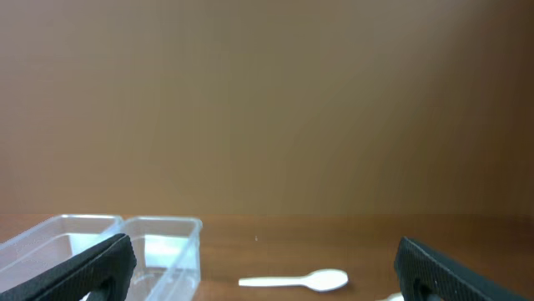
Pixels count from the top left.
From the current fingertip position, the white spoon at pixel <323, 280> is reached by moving 89 mm to the right, 284 mm down and 222 mm forward.
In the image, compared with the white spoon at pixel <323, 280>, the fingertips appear higher.
